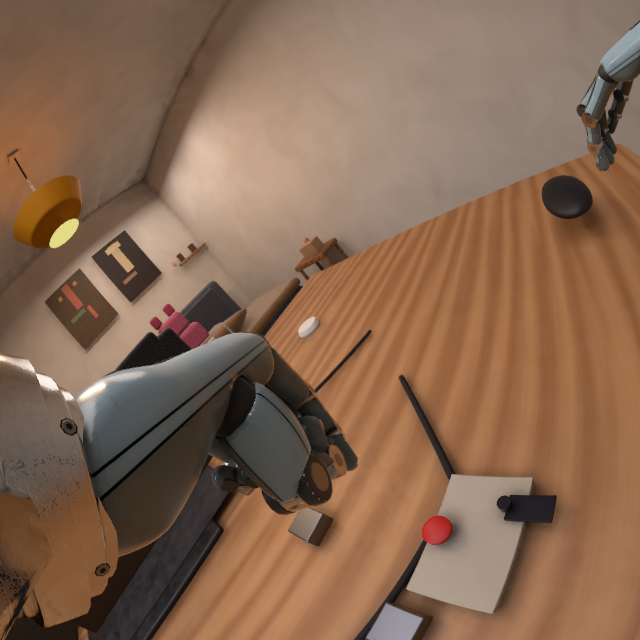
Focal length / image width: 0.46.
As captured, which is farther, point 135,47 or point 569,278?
point 135,47

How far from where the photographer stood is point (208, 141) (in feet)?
8.381

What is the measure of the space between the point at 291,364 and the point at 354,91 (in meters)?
1.973

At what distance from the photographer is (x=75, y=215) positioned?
148.0cm

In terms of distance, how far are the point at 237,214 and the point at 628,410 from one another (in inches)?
137.71

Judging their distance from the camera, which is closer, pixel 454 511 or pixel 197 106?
pixel 454 511

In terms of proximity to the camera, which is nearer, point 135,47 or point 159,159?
point 135,47

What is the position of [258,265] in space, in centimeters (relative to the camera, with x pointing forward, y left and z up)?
(365.0, 77.9, 69.0)

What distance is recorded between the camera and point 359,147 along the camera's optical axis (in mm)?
2021

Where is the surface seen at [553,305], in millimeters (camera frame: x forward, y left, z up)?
(405, -409, 25)

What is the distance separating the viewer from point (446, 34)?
3.636 feet

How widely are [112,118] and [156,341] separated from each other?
7.260 ft

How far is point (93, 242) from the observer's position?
9.460 ft

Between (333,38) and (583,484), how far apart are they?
2498 millimetres

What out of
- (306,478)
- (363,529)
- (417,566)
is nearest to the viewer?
(306,478)

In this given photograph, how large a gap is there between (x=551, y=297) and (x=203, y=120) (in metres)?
3.218

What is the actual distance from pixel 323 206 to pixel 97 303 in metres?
2.788

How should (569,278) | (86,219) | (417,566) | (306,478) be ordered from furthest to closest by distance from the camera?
1. (86,219)
2. (569,278)
3. (417,566)
4. (306,478)

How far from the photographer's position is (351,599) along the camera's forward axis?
0.266 meters

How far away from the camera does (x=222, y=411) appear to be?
0.297 ft

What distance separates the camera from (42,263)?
7.862ft

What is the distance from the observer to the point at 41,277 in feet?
7.798

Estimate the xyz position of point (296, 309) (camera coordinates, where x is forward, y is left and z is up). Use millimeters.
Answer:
(1404, 112, 50)
